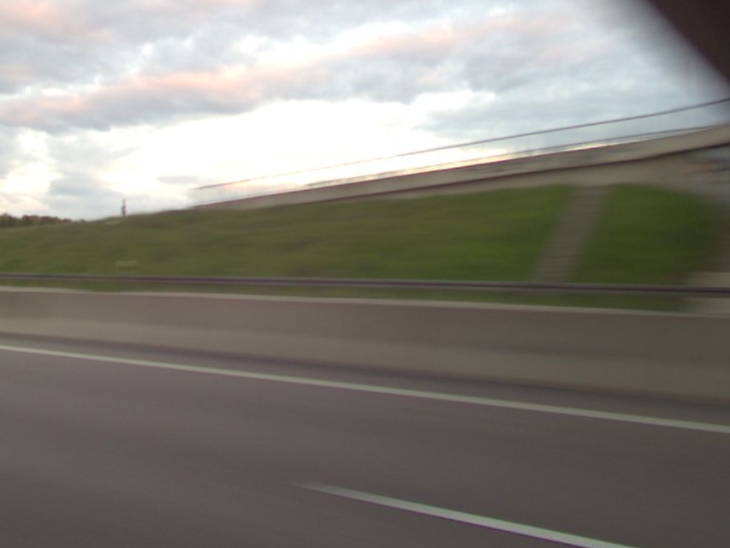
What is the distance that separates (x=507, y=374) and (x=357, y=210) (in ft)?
106

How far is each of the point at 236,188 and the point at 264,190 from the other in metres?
1.99

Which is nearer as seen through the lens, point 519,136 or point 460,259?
point 460,259

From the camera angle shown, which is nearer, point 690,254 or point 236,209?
point 690,254

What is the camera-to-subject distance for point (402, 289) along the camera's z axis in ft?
101

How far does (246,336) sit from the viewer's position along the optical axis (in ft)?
39.0

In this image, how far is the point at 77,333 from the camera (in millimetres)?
13507

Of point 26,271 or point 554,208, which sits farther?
point 26,271

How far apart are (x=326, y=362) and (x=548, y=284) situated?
2235 centimetres

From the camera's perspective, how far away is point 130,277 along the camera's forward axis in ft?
140

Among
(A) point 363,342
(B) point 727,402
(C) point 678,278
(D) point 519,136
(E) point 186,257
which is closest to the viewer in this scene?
(B) point 727,402

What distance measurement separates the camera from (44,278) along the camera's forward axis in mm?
45899

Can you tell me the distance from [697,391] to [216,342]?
601 cm

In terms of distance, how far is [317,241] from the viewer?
40.6m

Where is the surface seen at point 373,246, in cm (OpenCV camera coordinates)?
(25, -119, 3855)

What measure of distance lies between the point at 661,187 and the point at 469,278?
327 inches

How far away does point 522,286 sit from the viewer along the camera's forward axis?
2875 cm

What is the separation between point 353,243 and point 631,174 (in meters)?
11.6

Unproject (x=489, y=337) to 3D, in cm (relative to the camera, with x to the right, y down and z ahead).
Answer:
(135, 69, 1021)

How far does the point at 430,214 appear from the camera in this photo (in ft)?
130

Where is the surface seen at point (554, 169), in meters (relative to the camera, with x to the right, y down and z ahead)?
(7.86, -4.41, 39.05)

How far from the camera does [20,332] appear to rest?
558 inches

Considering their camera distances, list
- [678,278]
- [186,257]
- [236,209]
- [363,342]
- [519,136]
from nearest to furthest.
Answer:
[363,342] → [678,278] → [519,136] → [186,257] → [236,209]
